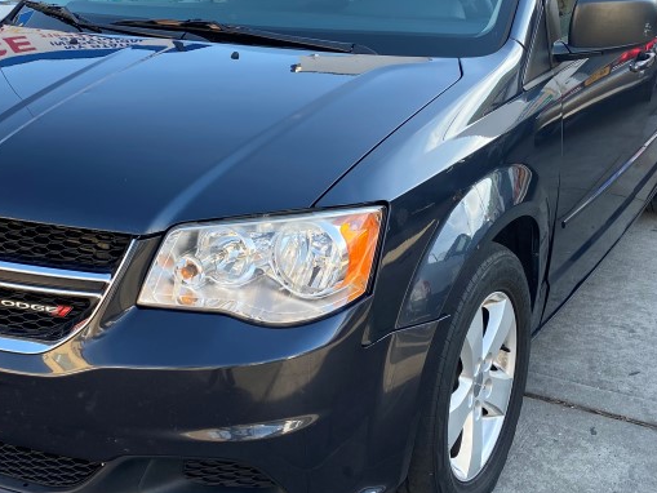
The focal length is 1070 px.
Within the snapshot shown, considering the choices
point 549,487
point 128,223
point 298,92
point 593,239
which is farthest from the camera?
point 593,239

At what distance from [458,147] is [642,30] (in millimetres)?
977

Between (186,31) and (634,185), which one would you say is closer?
(186,31)

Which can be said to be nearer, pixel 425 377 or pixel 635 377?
pixel 425 377

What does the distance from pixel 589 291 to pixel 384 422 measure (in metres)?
2.59

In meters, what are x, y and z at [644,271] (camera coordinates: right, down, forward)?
(1.44, 0.11, 5.00)

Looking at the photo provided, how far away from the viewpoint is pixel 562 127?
127 inches

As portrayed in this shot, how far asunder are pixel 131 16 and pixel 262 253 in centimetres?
149

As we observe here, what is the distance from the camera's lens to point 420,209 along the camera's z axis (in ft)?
7.88

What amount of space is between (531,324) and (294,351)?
46.9 inches

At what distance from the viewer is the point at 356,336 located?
2245 mm

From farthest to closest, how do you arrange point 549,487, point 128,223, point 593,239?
point 593,239 → point 549,487 → point 128,223

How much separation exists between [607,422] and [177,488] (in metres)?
1.78

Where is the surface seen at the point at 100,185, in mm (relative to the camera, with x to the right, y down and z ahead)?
(-495, -133, 2287)

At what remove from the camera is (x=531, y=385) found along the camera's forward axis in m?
3.81

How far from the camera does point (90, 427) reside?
7.24 feet

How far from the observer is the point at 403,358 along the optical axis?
236 cm

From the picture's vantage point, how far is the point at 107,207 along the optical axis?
7.32 ft

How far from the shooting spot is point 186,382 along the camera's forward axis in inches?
84.8

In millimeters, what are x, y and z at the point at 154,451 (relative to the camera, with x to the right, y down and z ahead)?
(-364, 426, 2220)

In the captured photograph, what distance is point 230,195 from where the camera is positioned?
7.38 feet

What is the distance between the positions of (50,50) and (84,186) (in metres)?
0.96
